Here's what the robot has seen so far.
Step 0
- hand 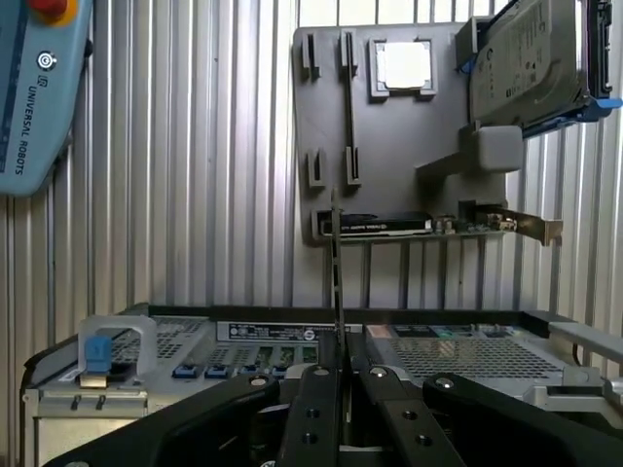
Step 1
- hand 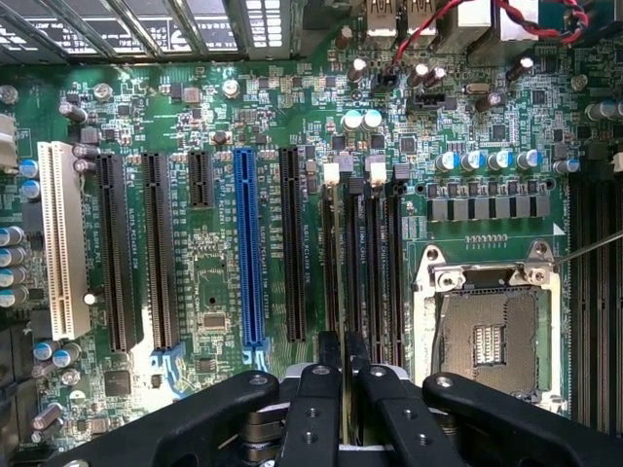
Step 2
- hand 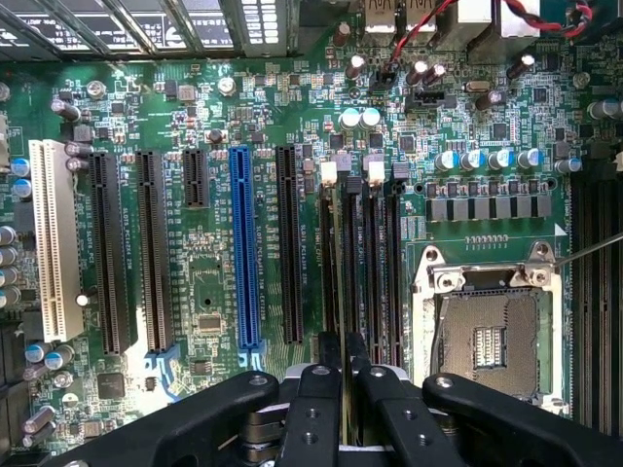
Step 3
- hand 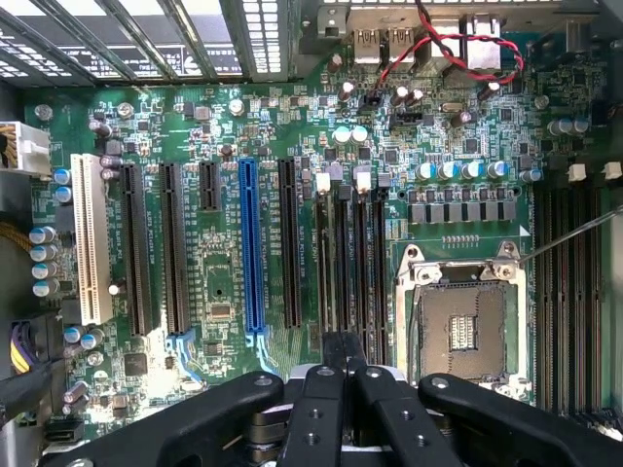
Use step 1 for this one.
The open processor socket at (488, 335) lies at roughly 19cm from the camera.
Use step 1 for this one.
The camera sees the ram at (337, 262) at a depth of 18cm.
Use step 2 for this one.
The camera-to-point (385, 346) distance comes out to 18cm.
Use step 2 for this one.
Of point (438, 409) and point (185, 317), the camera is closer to point (438, 409).
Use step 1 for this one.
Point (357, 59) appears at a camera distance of 17cm.
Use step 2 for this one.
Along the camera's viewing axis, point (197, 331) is 18cm out.
